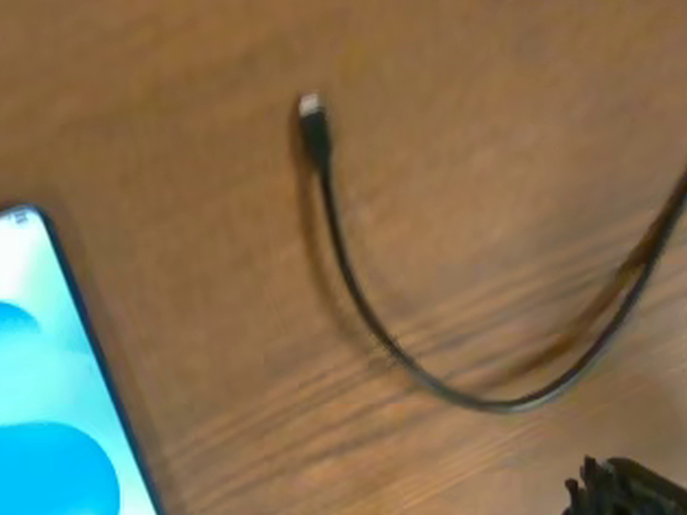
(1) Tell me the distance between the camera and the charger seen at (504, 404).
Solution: About 28.3 cm from the camera.
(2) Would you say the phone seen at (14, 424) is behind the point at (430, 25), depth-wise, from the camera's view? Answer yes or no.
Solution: no
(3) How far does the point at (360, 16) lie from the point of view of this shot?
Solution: It's about 29.6 cm away.
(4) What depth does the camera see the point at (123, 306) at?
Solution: Maybe 27.0 cm.
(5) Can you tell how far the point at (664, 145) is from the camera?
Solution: Around 30.5 cm.
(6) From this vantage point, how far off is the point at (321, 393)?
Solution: Its depth is about 27.6 cm.
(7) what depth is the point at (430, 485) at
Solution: It's about 27.7 cm away.
